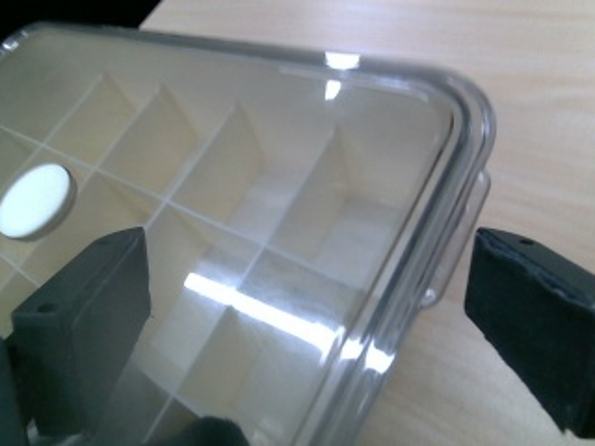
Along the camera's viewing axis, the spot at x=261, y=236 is 217 mm out.
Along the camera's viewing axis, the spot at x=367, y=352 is 105 mm out.
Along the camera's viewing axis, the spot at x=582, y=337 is 68 mm out.
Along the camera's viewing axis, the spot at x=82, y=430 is 66 mm out.
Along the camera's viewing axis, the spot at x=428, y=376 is 167 mm out.
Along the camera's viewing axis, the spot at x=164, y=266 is 197 mm out.
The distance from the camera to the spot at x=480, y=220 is 195 mm.
